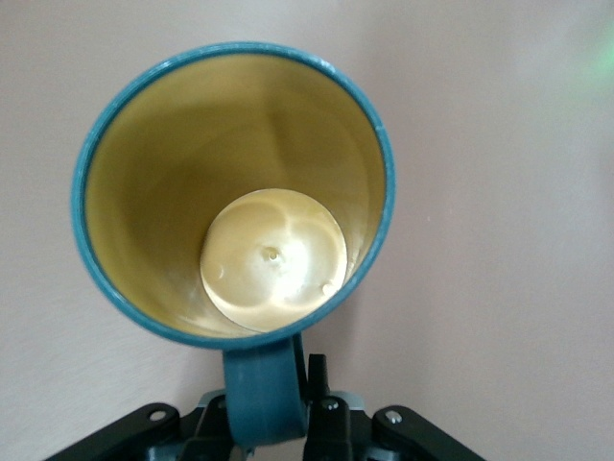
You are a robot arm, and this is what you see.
<question>Estimate depth: the spot at pixel (496,349).</question>
<answer>About 233 millimeters.</answer>
<question>Locate the cup and estimate the distance from the camera (mm).</question>
<answer>(235,192), 164 millimeters</answer>
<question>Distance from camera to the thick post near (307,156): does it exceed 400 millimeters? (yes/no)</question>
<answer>Not in view.</answer>
